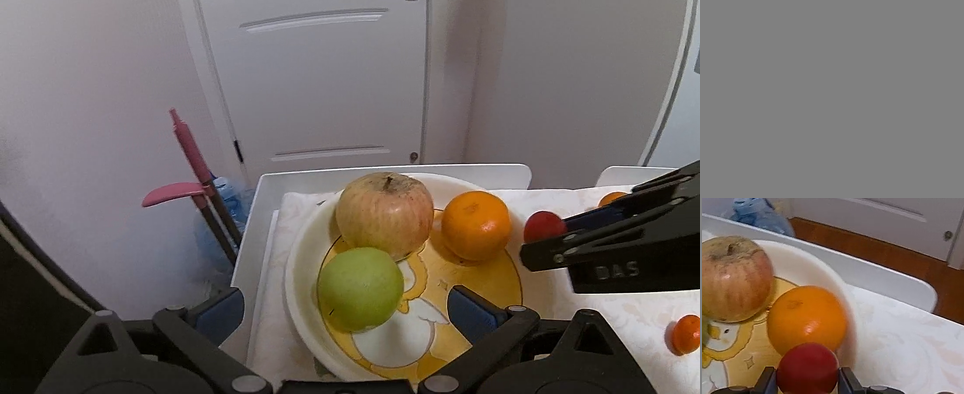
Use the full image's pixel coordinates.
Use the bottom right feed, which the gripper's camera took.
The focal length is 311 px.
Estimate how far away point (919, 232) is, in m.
1.222
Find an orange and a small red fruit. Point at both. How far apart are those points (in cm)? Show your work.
Orange: at (806, 318), depth ≈ 20.9 cm
Small red fruit: at (808, 373), depth ≈ 13.3 cm
Offset in the image plane ≈ 2.0 cm
Depth offset = 20.9 − 13.3 = 7.6 cm
Distance = √(offset in the image plane² + depth offset²) = √(2.0² + 7.6²) = 7.9 cm
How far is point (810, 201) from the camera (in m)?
1.364
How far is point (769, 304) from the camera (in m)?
0.266
